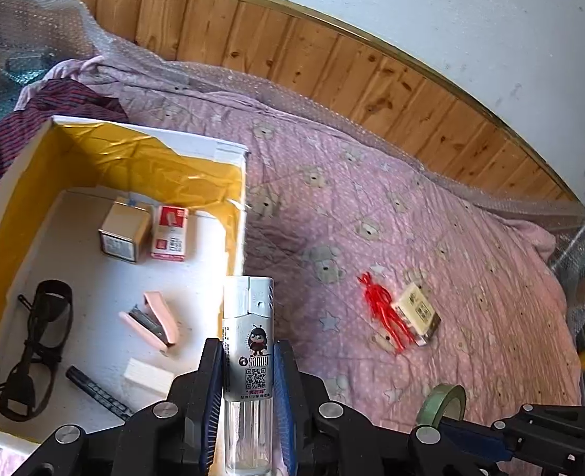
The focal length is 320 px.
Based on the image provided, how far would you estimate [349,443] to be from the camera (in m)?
0.064

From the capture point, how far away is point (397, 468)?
6.2 cm

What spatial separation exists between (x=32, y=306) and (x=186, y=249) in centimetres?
18.8

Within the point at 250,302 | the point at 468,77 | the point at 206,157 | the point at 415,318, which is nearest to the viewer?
the point at 250,302

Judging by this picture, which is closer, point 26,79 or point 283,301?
point 283,301

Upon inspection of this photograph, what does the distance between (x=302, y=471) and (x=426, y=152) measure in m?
0.738

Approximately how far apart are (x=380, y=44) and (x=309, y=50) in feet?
0.443

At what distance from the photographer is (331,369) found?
0.342 m

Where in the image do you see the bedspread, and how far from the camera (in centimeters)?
[431, 235], 58.6 centimeters

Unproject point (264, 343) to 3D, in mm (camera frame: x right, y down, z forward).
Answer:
(-9, 38, 112)

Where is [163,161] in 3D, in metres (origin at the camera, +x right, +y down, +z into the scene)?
(-0.139, -0.087, 0.328)

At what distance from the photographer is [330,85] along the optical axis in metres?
0.579

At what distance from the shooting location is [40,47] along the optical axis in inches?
15.92

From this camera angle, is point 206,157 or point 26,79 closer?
point 206,157

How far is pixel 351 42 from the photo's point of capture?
507 mm

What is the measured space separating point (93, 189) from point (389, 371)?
0.435 m

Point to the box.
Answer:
[237, 224]

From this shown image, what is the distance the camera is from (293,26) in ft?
1.597

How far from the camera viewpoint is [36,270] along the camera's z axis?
0.266m
